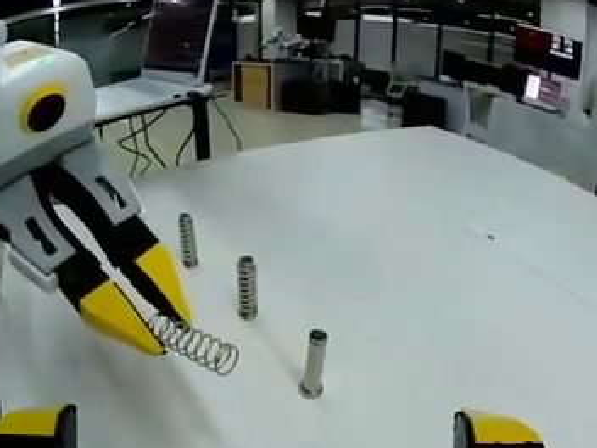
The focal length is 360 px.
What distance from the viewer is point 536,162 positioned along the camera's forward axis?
1013 mm

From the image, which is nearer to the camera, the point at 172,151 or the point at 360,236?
the point at 360,236

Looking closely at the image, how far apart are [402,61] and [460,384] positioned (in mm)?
5912

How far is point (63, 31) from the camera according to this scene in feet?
13.990

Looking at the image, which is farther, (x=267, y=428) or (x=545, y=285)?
(x=545, y=285)

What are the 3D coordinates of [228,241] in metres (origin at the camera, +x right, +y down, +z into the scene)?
(-0.083, 0.021, 0.418)

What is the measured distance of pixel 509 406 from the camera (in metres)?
0.223

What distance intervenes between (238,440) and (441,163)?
72.6 centimetres

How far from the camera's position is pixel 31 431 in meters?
0.067

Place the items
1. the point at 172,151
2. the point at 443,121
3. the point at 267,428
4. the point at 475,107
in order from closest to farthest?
the point at 267,428 < the point at 475,107 < the point at 172,151 < the point at 443,121

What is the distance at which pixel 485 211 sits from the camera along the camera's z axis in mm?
549

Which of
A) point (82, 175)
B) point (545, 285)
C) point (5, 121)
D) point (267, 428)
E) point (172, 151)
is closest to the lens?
point (5, 121)

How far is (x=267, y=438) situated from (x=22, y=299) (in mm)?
296

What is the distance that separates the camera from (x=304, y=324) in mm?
302

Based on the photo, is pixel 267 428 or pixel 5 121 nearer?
pixel 5 121

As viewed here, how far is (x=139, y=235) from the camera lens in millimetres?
184

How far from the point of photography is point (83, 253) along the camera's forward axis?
161 millimetres

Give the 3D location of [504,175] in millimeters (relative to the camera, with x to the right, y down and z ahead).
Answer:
(487, -122, 744)

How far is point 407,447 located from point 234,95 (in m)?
5.582

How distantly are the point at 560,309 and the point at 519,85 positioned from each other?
2552 millimetres

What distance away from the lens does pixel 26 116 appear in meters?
0.127

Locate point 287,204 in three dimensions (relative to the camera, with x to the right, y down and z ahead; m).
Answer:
(-0.015, -0.028, 0.514)

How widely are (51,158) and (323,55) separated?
5426 millimetres
